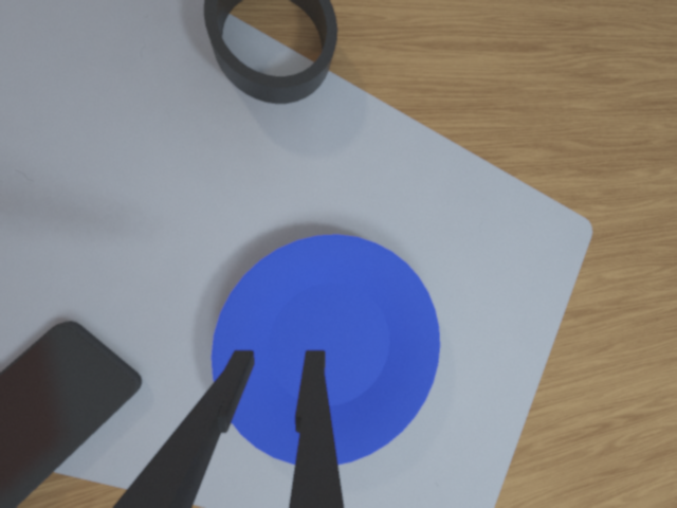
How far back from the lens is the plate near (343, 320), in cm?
24.1 cm or so.
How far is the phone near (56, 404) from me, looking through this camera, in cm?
19.7 cm from the camera.
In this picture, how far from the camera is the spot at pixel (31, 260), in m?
Approximately 0.200 m.
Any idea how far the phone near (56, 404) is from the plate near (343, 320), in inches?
I get 8.0 in.
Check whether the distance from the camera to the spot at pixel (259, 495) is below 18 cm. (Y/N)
N
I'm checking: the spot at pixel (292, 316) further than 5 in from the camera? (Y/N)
Y
